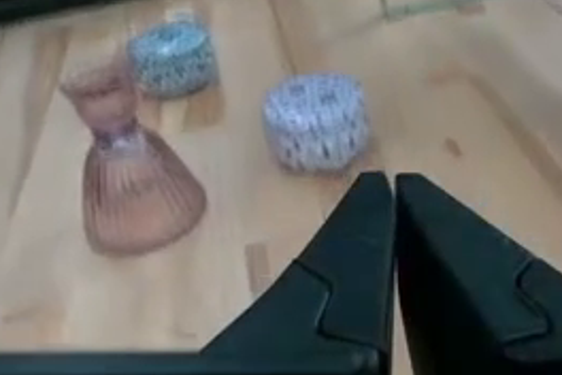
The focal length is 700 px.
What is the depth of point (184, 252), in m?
0.362
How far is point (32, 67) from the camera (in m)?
0.595
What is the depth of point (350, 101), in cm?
39.2
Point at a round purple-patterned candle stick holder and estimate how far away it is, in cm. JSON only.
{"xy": [316, 124], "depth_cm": 38.2}
